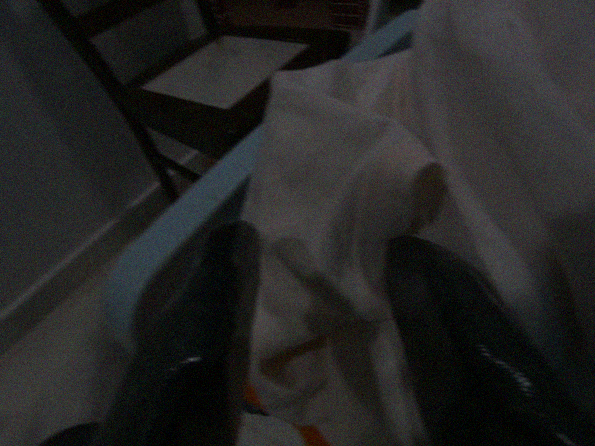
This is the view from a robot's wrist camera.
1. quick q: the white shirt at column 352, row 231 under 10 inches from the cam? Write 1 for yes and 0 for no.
1
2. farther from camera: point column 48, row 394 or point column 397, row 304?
Point column 48, row 394
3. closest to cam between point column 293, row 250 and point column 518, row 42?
Point column 518, row 42
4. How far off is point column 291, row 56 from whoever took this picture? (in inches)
31.8 inches
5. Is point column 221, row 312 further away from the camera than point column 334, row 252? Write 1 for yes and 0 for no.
0
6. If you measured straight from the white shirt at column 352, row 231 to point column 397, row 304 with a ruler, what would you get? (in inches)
1.0 inches
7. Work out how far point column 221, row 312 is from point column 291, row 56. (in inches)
32.8 inches
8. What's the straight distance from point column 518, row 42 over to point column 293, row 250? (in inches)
3.1 inches
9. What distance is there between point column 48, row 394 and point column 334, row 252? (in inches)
39.4 inches
